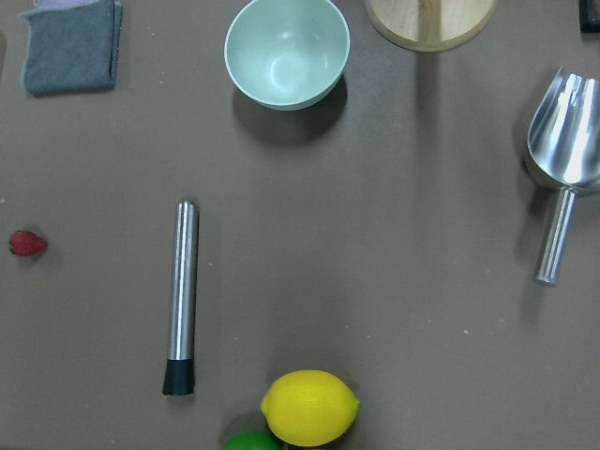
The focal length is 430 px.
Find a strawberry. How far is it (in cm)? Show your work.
Pixel: (25, 243)
Edge pixels: (28, 231), (28, 256)
Apparent span = 256 − 231 = 25 px
Actual span ≈ 2.9 cm
Depth = focal length × actual span / apparent span = 430 × 2.9 / 25 = 49.9 cm
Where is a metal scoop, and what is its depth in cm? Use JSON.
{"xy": [563, 136], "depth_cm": 43.4}
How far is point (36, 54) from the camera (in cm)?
55.4
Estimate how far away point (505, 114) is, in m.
0.468
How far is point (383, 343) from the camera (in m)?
0.446
